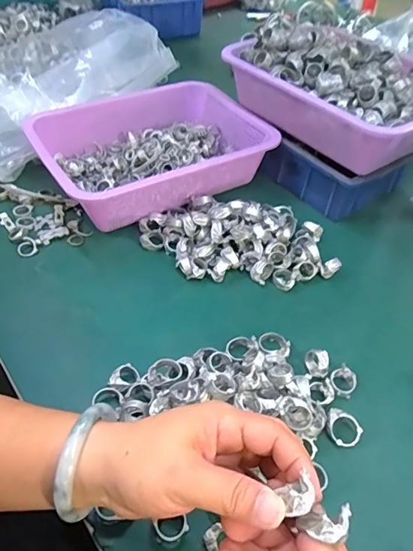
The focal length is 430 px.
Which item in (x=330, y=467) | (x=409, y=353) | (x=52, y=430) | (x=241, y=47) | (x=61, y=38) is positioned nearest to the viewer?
(x=52, y=430)

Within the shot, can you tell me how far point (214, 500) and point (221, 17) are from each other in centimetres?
127.0

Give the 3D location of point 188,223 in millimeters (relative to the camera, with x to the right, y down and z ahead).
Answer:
(-22, -64, 529)

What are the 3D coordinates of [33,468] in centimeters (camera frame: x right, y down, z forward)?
(-10.0, 11.2, 24.8)

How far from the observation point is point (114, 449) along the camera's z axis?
0.238 meters

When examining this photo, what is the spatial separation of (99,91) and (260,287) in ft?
1.257

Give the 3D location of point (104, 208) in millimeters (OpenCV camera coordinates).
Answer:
(-119, -78, 496)

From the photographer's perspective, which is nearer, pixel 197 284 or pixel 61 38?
pixel 197 284

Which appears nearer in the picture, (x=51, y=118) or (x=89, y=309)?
(x=89, y=309)

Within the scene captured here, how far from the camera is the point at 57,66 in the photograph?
2.154 feet

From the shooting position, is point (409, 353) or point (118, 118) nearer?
point (409, 353)

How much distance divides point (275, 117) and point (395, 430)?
429mm

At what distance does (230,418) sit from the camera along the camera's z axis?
24.8 centimetres

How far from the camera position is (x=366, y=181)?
21.74 inches

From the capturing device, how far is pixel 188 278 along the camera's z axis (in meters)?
0.496

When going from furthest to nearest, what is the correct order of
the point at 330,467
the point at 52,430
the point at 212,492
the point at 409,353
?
the point at 409,353 → the point at 330,467 → the point at 52,430 → the point at 212,492

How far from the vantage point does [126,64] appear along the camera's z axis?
68.1 cm

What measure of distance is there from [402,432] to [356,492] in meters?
0.075

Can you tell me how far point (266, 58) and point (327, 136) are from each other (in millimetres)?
131

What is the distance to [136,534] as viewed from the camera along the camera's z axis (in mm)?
318

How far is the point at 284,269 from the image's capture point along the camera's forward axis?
50.8 centimetres

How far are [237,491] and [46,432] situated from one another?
0.394ft

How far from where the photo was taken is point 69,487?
0.239m
